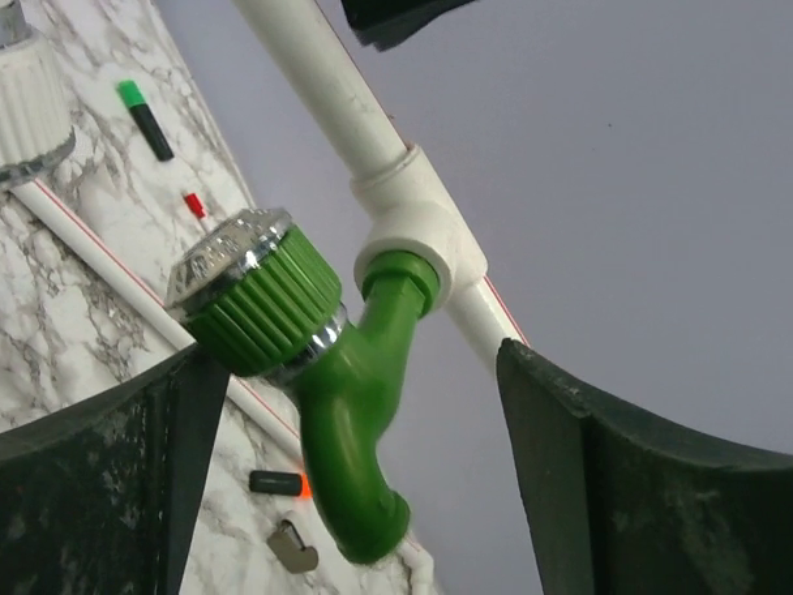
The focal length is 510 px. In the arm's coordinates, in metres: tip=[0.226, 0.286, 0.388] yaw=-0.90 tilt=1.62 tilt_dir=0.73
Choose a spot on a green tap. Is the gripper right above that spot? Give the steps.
Green tap: pixel (351, 399)
Spot straight below the gripper: (359, 352)
Gap right in the picture ≈ -0.006 m
Gap up in the picture ≈ -0.020 m
Picture right, in the arm's axes = (cos(yaw), sin(yaw)) = (cos(-0.90), sin(-0.90)) = (0.622, -0.783)
Picture up, in the arm's axes = (-sin(yaw), cos(yaw)) = (0.783, 0.622)
Move = gap right * picture right + gap up * picture up = -0.006 * (0.622, -0.783) + (-0.020) * (0.783, 0.622) = (-0.019, -0.008) m
Goal = tip + move = (0.226, 0.286) + (-0.019, -0.008) = (0.207, 0.278) m
Distance to move = sqrt((-0.019)^2 + (-0.008)^2) = 0.021 m
Lined up (within 0.02 m)? 0.021 >= 0.02, so no
